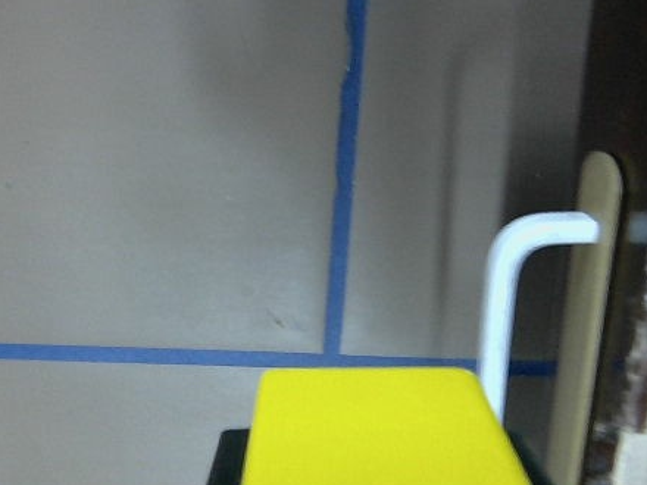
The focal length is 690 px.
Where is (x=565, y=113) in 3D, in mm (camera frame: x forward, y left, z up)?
(360, -126, 67)

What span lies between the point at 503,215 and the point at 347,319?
4.10 inches

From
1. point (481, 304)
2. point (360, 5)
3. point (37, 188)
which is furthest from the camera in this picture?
point (481, 304)

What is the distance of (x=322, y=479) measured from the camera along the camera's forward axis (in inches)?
4.57

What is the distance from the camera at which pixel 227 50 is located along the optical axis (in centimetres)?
34.4

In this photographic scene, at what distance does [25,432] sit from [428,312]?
251 mm

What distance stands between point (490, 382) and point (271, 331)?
0.441 feet

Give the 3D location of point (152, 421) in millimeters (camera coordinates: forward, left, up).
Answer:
(410, 102, -107)

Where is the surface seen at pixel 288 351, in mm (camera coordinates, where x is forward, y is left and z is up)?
(399, 20, -64)

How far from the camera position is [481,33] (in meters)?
0.35

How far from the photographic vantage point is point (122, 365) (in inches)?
15.67

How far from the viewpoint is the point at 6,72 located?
1.125 feet

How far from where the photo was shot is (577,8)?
344 mm

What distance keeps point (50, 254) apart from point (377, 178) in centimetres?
18.3

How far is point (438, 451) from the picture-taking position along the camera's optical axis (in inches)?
4.87

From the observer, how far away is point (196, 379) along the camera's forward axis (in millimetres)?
402

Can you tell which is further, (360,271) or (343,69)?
(360,271)

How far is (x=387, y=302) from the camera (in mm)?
390

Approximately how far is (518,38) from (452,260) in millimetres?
121

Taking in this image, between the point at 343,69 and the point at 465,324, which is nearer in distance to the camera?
the point at 343,69

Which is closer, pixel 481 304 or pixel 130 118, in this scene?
pixel 130 118

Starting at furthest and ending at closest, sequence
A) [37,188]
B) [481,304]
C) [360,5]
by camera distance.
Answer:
[481,304] → [37,188] → [360,5]
